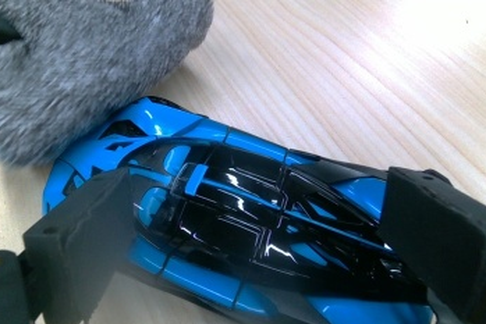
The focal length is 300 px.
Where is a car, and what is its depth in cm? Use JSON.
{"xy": [258, 244], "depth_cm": 9.5}
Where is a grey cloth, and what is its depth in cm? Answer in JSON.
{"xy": [43, 85], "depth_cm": 12.0}
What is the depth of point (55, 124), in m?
0.116
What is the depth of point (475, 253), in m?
0.059
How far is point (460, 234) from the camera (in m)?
0.063
